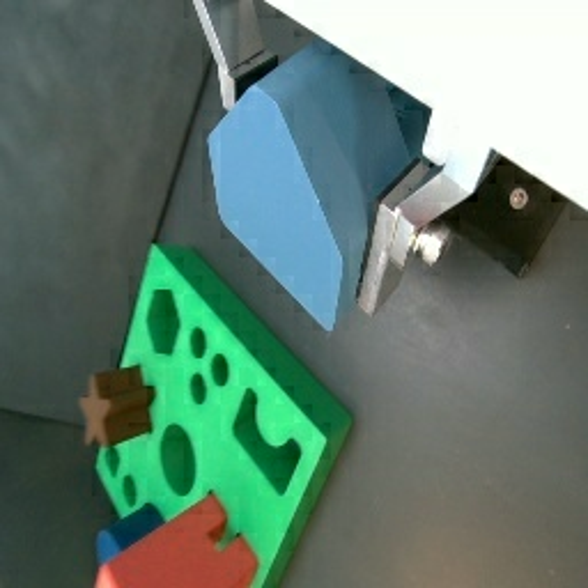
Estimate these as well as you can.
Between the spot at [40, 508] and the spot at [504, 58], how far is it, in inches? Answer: 21.2 inches
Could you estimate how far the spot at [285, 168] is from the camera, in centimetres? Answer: 12.2 centimetres
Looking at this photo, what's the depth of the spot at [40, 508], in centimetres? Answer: 42.3 centimetres
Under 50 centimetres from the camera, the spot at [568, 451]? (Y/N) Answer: Y
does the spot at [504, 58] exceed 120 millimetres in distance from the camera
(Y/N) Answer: N
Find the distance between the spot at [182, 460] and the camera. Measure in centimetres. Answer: 38.3 centimetres
